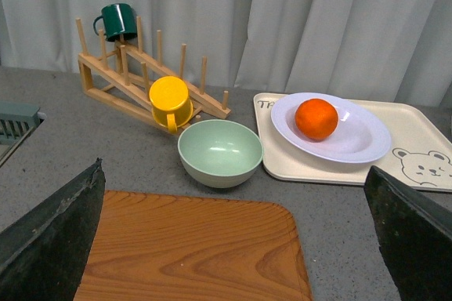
To grab the wooden board at <187, 247>, do I steer left or right? Return JSON. Answer: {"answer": "left"}
How much reach is still needed along the approach axis to get level with the wooden board at <187, 247>, in cm? No need to be exact. Return JSON. Answer: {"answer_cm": 18}
